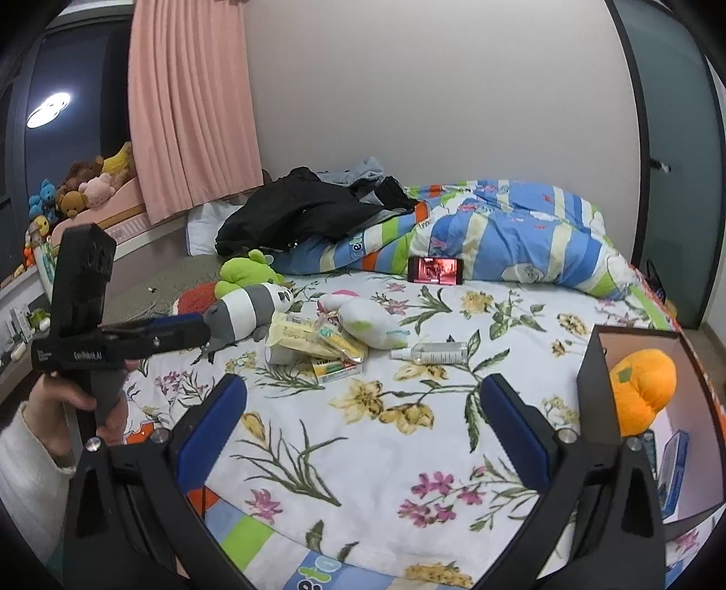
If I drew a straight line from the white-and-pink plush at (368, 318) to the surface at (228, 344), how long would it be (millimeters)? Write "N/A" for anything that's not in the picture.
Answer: approx. 372 mm
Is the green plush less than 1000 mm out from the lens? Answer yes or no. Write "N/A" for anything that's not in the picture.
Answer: yes
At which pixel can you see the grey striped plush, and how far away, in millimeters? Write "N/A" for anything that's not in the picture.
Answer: (247, 309), 613 mm
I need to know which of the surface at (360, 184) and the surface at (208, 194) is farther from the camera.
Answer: the surface at (208, 194)
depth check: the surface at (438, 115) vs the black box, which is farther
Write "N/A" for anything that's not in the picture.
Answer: the surface at (438, 115)
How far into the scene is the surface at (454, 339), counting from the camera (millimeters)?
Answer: approx. 534 mm
